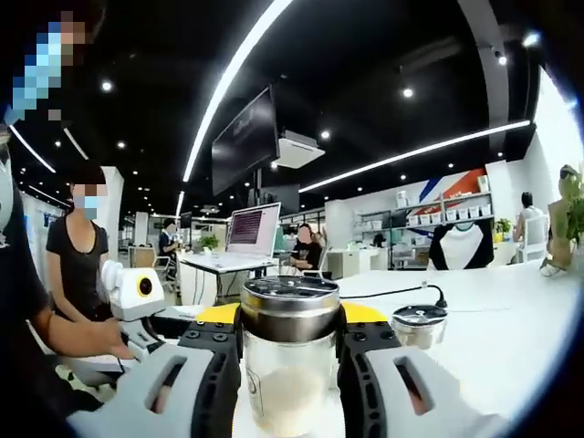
(1) Give me the depth of the point at 204,135.
Solution: It's about 8.1 ft away.
(2) depth of the point at 403,148
Solution: Maybe 11.4 ft.
(3) Quick check: how far is the point at 204,135 from the point at 386,255?
Solution: Straight line: 13.4 ft.
(4) From the camera, how far is the point at 236,255?
Solution: The camera is 2.8 ft from the point at 236,255.
(5) does the camera sit more than 7 ft from the point at 386,255
Solution: yes
